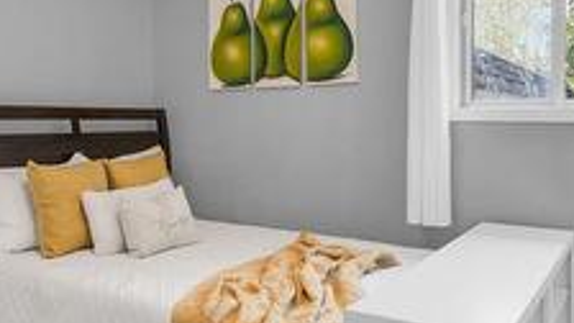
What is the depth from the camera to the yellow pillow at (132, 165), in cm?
318.8
